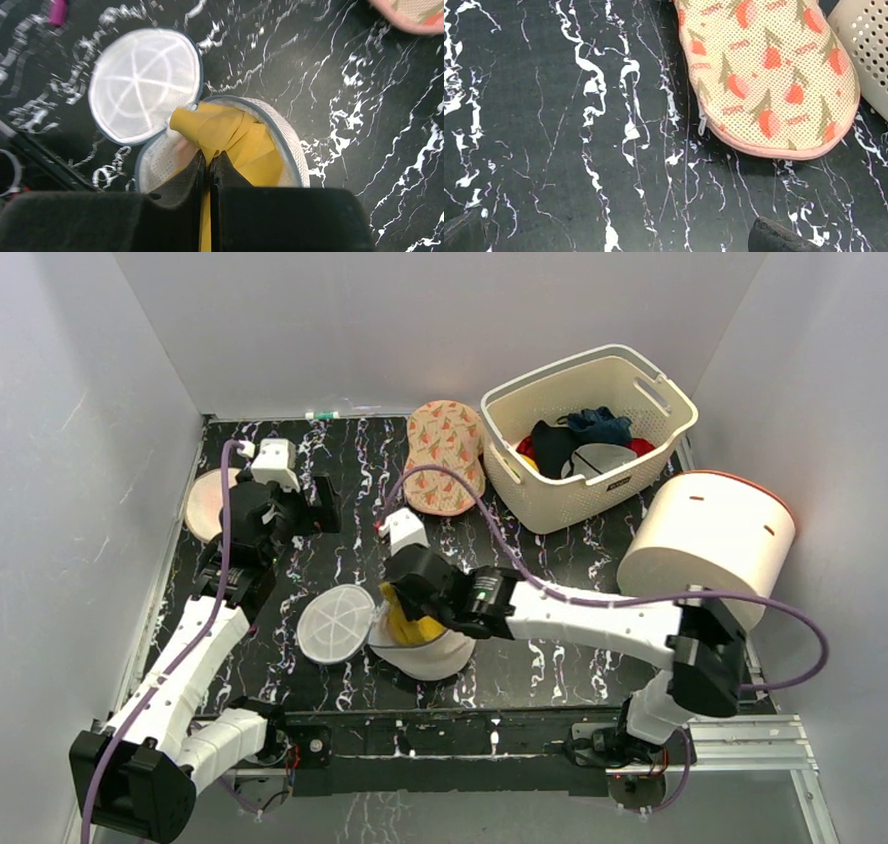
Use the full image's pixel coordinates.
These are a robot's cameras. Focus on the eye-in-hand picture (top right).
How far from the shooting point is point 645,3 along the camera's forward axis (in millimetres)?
516

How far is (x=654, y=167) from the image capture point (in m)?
0.417

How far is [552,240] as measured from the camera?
0.362 metres

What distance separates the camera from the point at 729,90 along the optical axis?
424 mm

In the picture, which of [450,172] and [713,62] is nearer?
[450,172]

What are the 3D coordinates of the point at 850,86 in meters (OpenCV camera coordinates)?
(0.175, -0.036, 0.451)

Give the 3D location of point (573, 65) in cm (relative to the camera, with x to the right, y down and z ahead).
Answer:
(-9.5, -6.1, 45.3)

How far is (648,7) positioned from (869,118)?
0.880 feet

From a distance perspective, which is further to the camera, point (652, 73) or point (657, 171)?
point (652, 73)

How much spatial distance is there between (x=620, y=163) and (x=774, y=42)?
19.2 centimetres

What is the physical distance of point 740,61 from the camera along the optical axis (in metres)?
0.452

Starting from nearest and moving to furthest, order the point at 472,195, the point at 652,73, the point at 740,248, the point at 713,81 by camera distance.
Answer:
the point at 472,195, the point at 740,248, the point at 713,81, the point at 652,73

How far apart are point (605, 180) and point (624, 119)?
0.067m

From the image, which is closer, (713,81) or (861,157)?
(713,81)

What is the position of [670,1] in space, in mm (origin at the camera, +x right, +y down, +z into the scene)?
(3, -140, 525)

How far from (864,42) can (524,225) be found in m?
0.373

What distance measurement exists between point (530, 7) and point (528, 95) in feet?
0.363

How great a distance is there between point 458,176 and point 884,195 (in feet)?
1.332

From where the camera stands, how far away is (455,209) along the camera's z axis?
35.6cm

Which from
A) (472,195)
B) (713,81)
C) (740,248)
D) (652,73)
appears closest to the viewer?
(472,195)

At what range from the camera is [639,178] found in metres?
0.408

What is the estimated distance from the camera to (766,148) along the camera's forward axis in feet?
1.328

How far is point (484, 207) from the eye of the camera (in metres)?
0.363
